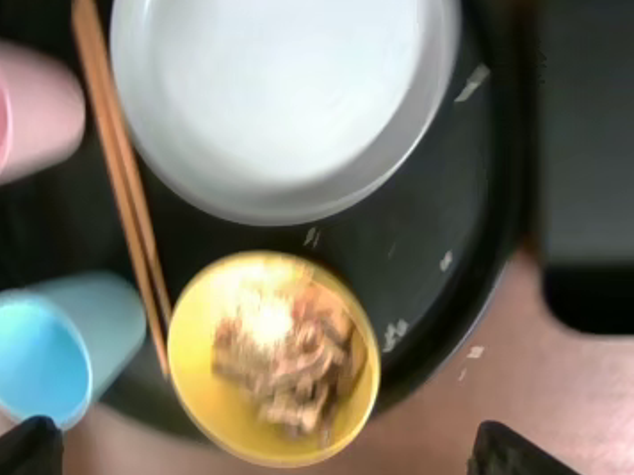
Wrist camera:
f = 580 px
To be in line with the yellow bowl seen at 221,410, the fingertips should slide 3 cm to the left.
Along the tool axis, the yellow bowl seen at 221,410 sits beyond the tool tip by 21 cm.
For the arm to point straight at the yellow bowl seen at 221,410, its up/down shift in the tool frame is 17 cm down.
